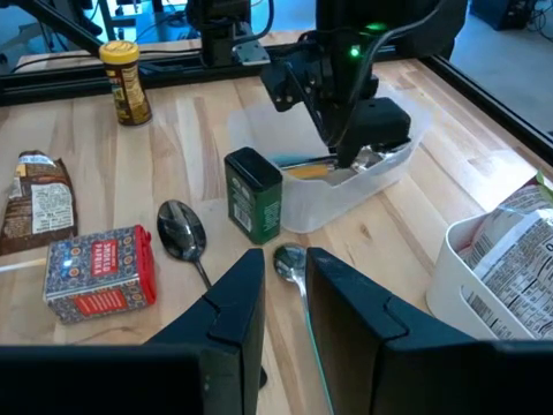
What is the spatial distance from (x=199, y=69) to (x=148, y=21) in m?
2.506

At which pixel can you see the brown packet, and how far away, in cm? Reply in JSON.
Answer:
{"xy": [33, 206], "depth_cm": 38.8}

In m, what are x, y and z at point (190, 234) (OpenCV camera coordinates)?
(-0.084, 0.026, 0.362)

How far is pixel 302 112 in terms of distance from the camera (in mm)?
565

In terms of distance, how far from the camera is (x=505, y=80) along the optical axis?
2.478m

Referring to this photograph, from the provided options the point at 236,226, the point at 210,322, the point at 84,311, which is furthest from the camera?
the point at 236,226

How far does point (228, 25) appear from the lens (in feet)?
1.877

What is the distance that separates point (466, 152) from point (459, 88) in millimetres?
177

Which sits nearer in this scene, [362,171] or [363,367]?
[363,367]

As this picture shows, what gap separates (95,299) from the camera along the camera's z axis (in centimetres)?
29.6

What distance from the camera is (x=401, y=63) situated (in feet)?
2.260

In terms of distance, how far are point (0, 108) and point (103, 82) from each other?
0.158 meters

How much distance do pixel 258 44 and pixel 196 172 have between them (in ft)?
1.086

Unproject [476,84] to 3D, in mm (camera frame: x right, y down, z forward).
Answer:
(321, -198, 616)

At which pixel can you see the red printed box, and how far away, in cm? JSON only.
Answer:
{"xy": [97, 274], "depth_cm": 29.8}

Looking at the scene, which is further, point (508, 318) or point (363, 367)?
point (508, 318)

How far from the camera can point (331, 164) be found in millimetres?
459

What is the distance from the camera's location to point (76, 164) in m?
0.463

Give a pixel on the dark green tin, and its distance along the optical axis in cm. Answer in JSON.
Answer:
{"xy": [254, 197], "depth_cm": 33.4}

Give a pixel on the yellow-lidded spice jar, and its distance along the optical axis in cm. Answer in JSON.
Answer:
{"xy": [122, 84], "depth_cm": 47.9}

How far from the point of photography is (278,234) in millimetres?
387
